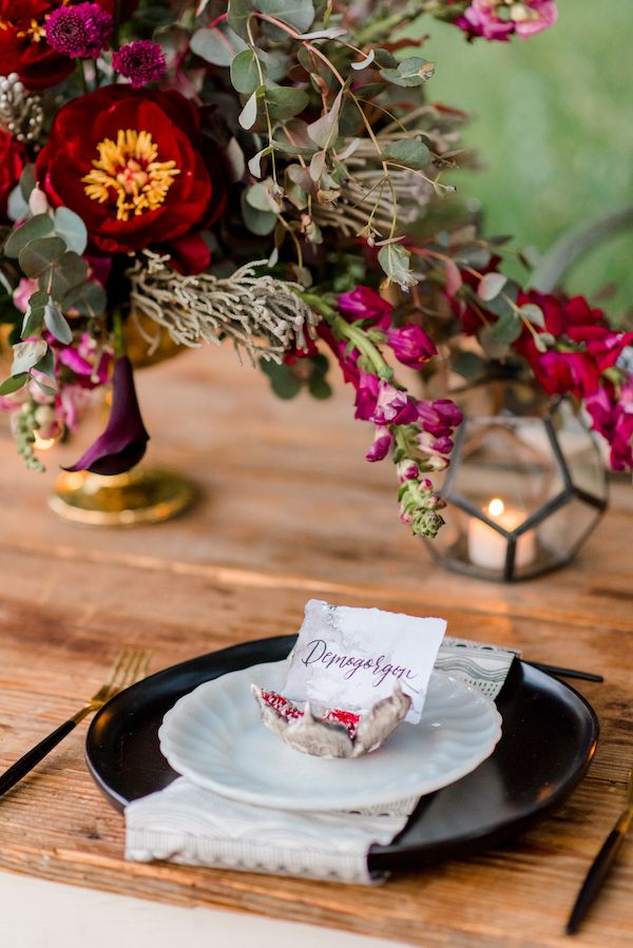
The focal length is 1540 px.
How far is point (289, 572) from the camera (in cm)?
118.1
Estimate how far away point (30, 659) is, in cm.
103.4
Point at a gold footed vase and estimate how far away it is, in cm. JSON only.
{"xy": [133, 484], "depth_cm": 131.7}
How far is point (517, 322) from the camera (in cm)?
105.6
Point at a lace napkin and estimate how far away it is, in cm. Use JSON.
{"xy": [287, 831], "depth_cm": 78.2}
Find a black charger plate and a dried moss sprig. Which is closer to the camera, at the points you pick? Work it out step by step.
Black charger plate: at (437, 817), depth: about 79.2 cm
Dried moss sprig: at (223, 308), depth: about 96.3 cm
Comparison: 79.2 < 96.3
Closer to the camera: black charger plate
